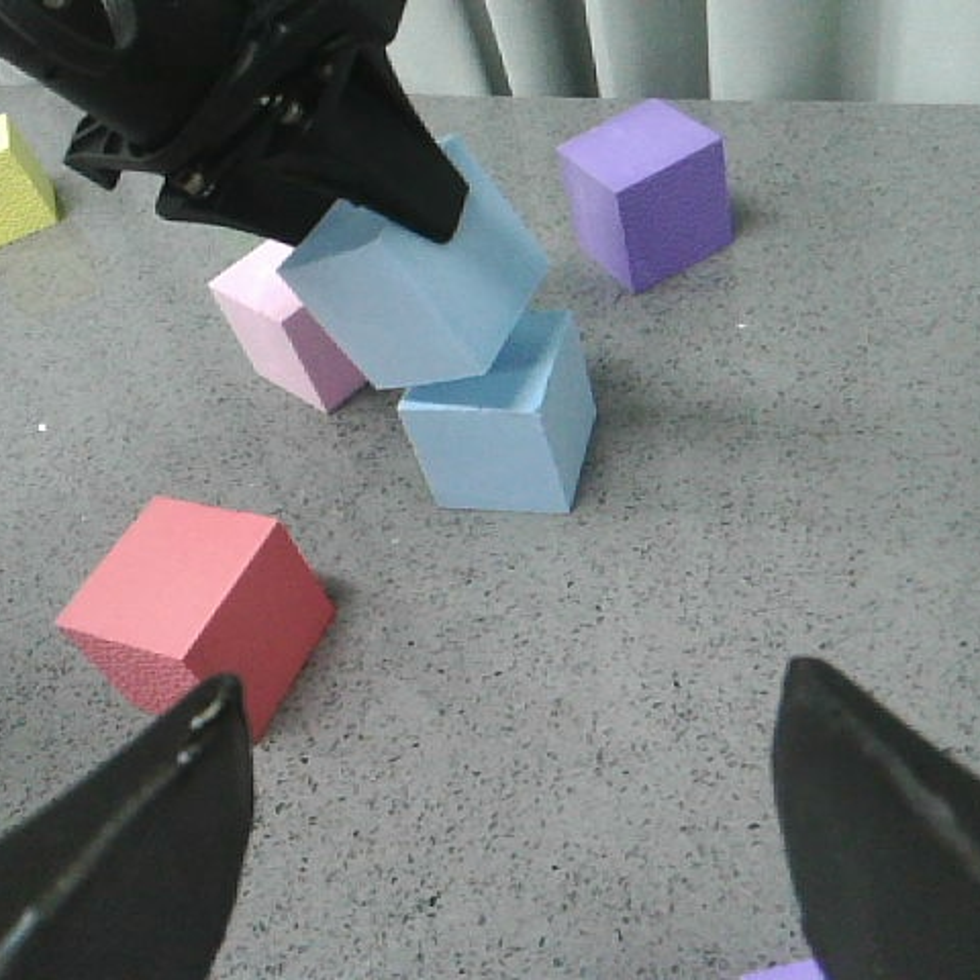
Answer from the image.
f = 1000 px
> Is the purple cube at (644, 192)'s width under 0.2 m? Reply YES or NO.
YES
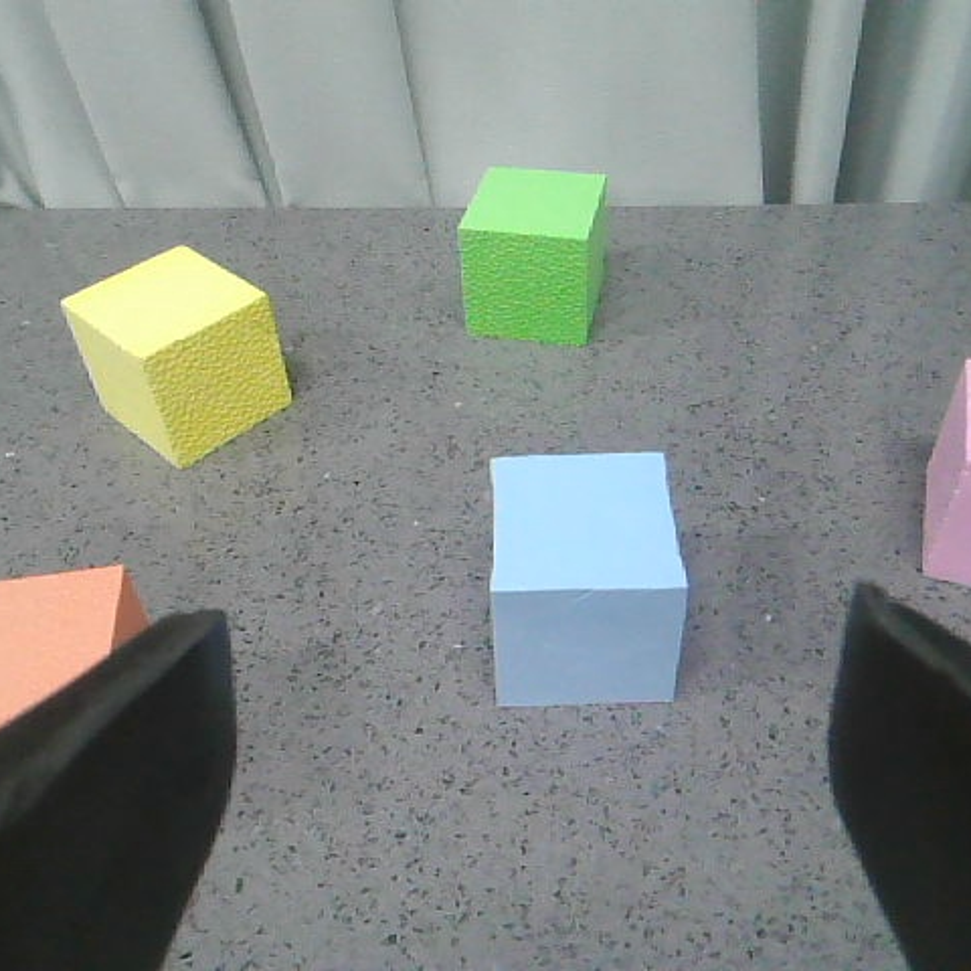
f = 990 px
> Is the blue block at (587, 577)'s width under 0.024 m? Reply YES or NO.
NO
